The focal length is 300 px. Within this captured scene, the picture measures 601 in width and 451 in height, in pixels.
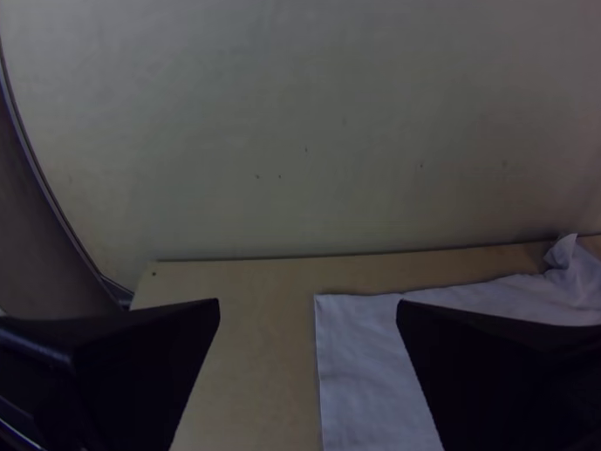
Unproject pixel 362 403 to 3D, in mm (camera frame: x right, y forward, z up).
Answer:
(69, 295, -202)

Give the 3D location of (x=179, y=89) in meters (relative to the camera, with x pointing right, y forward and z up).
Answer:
(-0.148, 0.319, 0.166)

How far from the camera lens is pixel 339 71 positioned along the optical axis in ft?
1.019

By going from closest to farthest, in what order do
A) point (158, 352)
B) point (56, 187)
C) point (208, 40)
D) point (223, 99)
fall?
point (158, 352) < point (208, 40) < point (223, 99) < point (56, 187)

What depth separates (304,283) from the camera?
0.433 meters

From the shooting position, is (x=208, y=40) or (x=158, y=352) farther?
(x=208, y=40)

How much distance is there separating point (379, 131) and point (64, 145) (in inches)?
18.42

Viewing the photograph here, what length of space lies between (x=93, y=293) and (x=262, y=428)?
50.3 cm

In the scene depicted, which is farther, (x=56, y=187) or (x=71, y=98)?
(x=56, y=187)

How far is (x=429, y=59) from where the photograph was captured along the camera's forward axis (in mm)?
295

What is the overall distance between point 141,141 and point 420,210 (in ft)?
1.352

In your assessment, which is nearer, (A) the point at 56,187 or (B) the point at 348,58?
(B) the point at 348,58

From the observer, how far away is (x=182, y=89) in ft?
1.049

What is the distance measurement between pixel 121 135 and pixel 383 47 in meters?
0.354

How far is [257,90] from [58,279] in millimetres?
514

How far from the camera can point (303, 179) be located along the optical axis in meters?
0.401

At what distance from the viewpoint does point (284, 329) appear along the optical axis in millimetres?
379

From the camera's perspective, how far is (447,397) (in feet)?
0.223

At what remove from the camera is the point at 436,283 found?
42.3 cm

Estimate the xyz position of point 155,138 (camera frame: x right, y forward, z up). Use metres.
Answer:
(-0.193, 0.358, 0.116)

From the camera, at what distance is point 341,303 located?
403mm

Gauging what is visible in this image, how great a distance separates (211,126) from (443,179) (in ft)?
1.062

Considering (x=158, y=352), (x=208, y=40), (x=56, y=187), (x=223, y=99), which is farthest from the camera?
(x=56, y=187)
